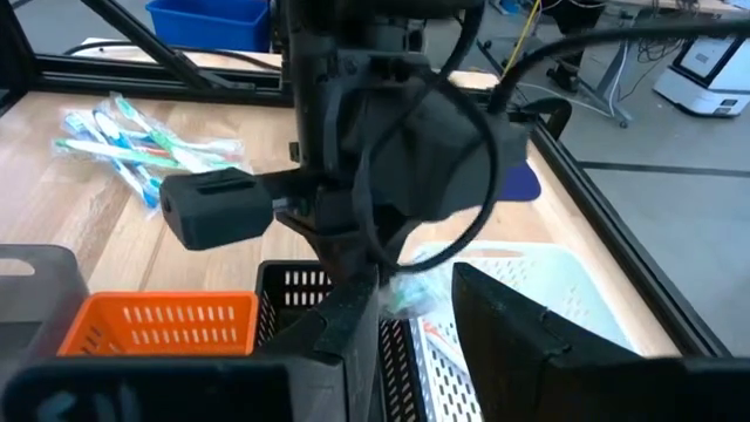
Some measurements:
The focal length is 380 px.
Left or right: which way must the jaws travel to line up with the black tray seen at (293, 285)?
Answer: I'd say left.
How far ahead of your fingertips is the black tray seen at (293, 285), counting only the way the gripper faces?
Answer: About 17.1 cm.
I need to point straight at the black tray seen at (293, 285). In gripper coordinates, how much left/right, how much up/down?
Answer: Move the gripper 7.9 cm left and 10.8 cm down.
